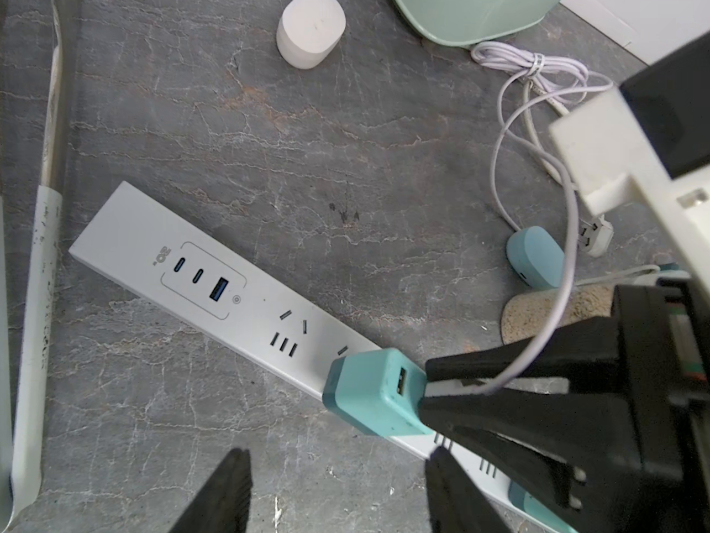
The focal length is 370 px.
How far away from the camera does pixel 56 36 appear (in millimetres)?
206

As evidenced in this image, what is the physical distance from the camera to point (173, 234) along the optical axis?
0.646ft

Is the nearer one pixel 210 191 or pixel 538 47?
pixel 210 191

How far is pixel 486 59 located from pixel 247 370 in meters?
0.371

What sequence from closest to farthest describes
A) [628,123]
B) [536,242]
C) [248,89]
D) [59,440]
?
[628,123] < [59,440] < [248,89] < [536,242]

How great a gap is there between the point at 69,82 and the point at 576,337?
28.3 centimetres

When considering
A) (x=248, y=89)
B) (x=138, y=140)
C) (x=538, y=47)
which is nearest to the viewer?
(x=138, y=140)

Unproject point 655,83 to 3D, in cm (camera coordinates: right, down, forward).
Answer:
(8.1, -4.7, 10.2)

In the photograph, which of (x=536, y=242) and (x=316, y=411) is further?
(x=536, y=242)

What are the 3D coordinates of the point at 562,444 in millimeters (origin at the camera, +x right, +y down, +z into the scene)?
(68, 55, 130)

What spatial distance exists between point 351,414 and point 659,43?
709 mm

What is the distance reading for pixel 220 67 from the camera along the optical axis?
25.6cm

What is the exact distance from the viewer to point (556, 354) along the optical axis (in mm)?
155

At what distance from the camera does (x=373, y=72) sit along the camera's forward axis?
32.0 cm

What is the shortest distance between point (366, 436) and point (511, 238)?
215 millimetres

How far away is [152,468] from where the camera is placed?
0.203 m

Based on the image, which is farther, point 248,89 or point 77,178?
point 248,89

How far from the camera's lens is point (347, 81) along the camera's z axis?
0.306 m

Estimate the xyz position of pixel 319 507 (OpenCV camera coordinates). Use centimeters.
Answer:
(-2.3, 14.2, 24.2)

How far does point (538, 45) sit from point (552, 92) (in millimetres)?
67

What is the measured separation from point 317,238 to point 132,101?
14.7cm

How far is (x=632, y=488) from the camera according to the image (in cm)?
12.2

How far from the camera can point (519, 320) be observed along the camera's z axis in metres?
0.324
